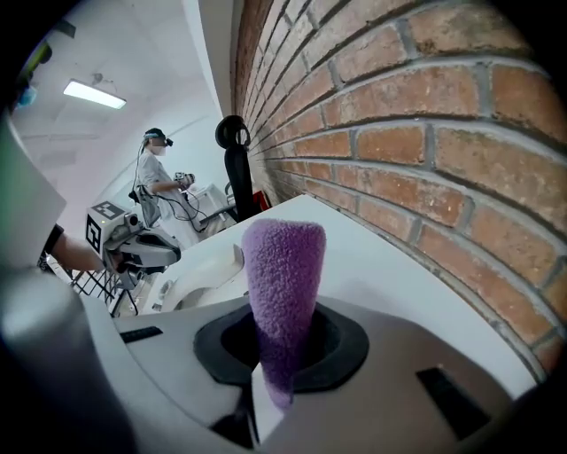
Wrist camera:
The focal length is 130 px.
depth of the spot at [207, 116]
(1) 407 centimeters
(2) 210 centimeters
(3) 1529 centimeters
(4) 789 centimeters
(2)
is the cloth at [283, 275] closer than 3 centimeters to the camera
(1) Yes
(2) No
(2)
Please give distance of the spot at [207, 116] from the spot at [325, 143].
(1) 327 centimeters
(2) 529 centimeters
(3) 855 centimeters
(1)
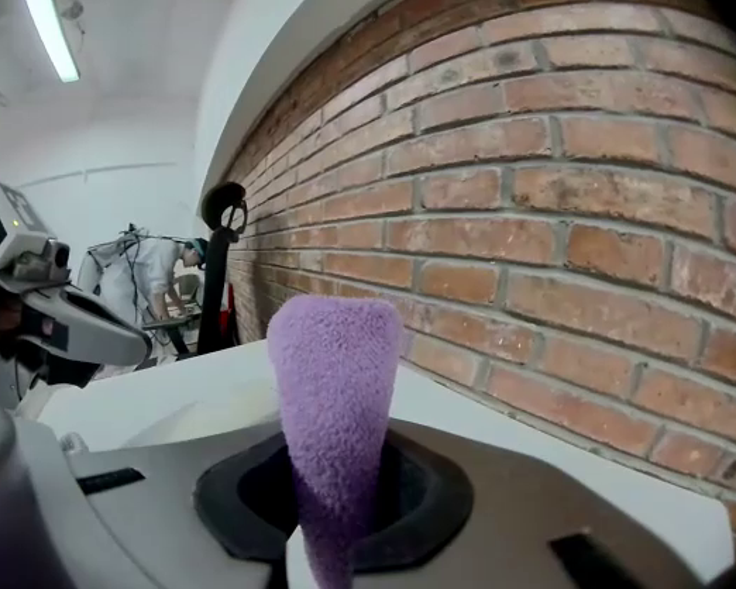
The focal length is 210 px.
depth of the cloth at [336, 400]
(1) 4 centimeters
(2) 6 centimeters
(2)
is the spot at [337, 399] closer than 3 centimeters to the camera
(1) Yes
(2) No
(2)
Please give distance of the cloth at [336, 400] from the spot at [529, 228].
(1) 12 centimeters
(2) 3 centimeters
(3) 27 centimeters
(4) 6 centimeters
(3)
